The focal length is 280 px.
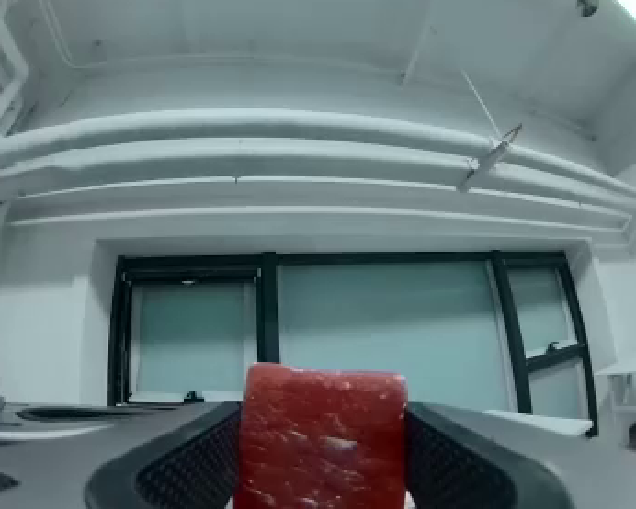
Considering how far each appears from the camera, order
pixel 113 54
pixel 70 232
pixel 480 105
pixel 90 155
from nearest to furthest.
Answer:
pixel 90 155
pixel 70 232
pixel 113 54
pixel 480 105

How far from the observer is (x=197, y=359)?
4.704 feet

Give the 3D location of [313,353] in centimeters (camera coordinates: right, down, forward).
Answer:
(-2.6, 57.1, 153.8)

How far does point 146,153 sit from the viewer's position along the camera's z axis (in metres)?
1.069

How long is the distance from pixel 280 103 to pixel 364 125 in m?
0.942

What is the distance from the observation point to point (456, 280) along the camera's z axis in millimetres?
1875

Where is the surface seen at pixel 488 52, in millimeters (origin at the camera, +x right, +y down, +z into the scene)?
(1432, -1734, 1878)

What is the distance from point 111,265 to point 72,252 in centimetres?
23.9

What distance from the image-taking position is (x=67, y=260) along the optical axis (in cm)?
116.2

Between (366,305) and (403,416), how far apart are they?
164.8 centimetres

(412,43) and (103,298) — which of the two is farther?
(412,43)

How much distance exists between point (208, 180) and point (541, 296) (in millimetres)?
2599

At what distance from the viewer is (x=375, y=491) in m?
0.079

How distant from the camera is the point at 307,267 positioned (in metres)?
1.724

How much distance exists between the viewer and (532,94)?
2203 millimetres

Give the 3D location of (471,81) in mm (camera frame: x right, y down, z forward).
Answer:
(1392, -1593, 2154)

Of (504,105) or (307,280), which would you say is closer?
(307,280)

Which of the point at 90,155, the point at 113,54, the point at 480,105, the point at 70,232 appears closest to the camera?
the point at 90,155

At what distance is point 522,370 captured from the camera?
160.0 centimetres

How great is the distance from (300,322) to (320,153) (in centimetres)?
93.8

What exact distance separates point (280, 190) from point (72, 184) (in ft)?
3.417

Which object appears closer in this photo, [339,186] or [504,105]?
[339,186]

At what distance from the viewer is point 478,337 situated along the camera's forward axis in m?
1.747
